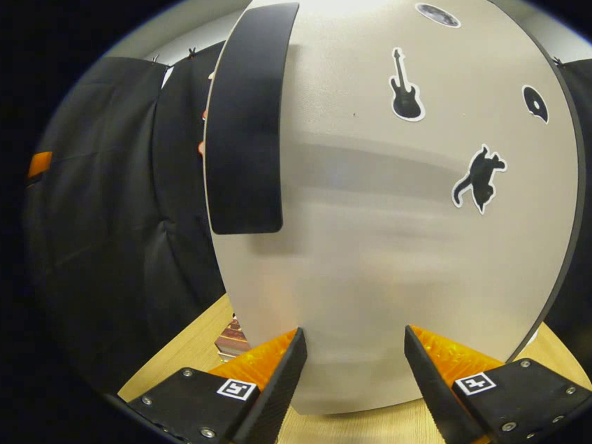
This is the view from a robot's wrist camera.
Tell me the distance from the viewpoint to the surface at (301, 138). Measure in mm. Reply in plain English. Seen from the camera, the surface at (301, 138) lies at a depth of 114 mm.
Please tell me the depth of the handle at (247, 119) as seen from the camera. Measure in mm. Reply in plain English. From where the picture was taken, the handle at (247, 119) is about 103 mm away.
Depth of the surface at (302, 326) from the viewer in mm? Reply in plain English. From where the picture was taken, the surface at (302, 326) is about 144 mm away.
